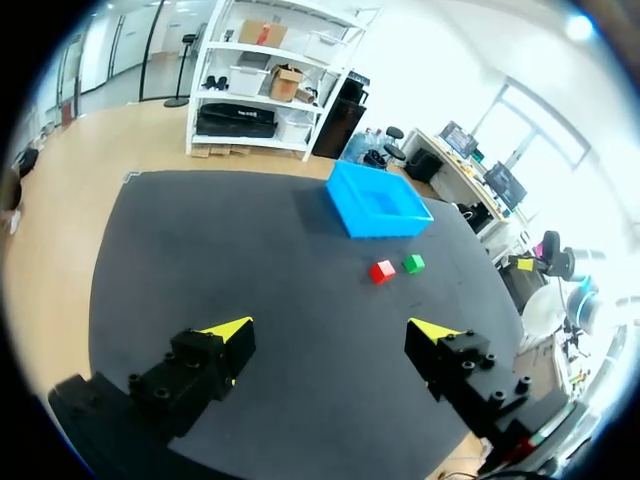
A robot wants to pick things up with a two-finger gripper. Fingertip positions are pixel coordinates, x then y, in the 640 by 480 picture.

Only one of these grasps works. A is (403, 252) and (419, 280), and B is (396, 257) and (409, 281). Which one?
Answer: A

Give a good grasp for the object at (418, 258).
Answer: [[402, 254], [420, 278]]

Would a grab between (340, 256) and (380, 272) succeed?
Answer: No

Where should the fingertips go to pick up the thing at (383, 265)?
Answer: [[360, 266], [397, 283]]

